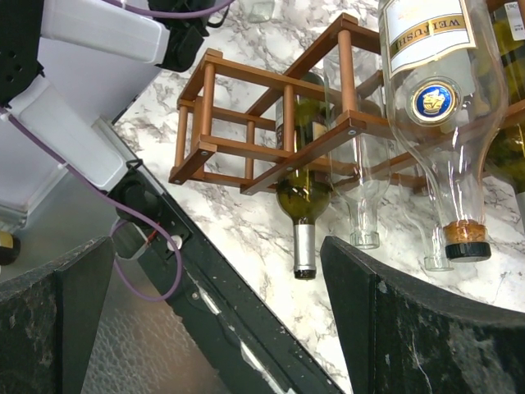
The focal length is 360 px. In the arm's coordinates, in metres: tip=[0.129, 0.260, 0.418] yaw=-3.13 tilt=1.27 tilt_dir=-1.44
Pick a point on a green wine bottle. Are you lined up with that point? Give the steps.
Green wine bottle: at (304, 189)
Where the gripper would land if lowered straight down: (340, 310)
Offset right in the picture ≈ -0.015 m
Offset up in the picture ≈ 0.146 m
Picture right, in the arm's axes = (cos(yaw), sin(yaw)) = (cos(-3.13), sin(-3.13)) = (-1.000, -0.012)
Picture up, in the arm's axes = (-sin(yaw), cos(yaw)) = (0.012, -1.000)
Move = offset right × picture right + offset up × picture up = -0.015 × (-1.000, -0.012) + 0.146 × (0.012, -1.000) = (0.017, -0.146) m
New position = tip + move = (0.129, 0.260) + (0.017, -0.146) = (0.146, 0.114) m
Length of the move = √(0.017² + (-0.146)²) = 0.147 m
Lined up (within 0.02 m)? 0.147 ≥ 0.02, so no
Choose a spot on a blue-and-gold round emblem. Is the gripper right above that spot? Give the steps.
Blue-and-gold round emblem: at (435, 94)
Where the gripper would land if lowered straight down: (340, 310)
Offset right in the picture ≈ 0.120 m
Offset up in the picture ≈ 0.134 m
Picture right, in the arm's axes = (cos(yaw), sin(yaw)) = (cos(-3.13), sin(-3.13)) = (-1.000, -0.012)
Picture up, in the arm's axes = (-sin(yaw), cos(yaw)) = (0.012, -1.000)
Move = offset right × picture right + offset up × picture up = 0.120 × (-1.000, -0.012) + 0.134 × (0.012, -1.000) = (-0.118, -0.135) m
New position = tip + move = (0.129, 0.260) + (-0.118, -0.135) = (0.011, 0.125) m
Length of the move = √((-0.118)² + (-0.135)²) = 0.179 m
Lined up (within 0.02 m)? 0.179 ≥ 0.02, so no
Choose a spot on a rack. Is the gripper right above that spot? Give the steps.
Rack: at (345, 36)
Where the gripper would land if lowered straight down: (340, 310)
Offset right in the picture ≈ 0.065 m
Offset up in the picture ≈ 0.246 m
Picture right, in the arm's axes = (cos(yaw), sin(yaw)) = (cos(-3.13), sin(-3.13)) = (-1.000, -0.012)
Picture up, in the arm's axes = (-sin(yaw), cos(yaw)) = (0.012, -1.000)
Move = offset right × picture right + offset up × picture up = 0.065 × (-1.000, -0.012) + 0.246 × (0.012, -1.000) = (-0.062, -0.247) m
New position = tip + move = (0.129, 0.260) + (-0.062, -0.247) = (0.067, 0.013) m
Length of the move = √((-0.062)² + (-0.247)²) = 0.255 m
Lined up (within 0.02 m)? 0.255 ≥ 0.02, so no
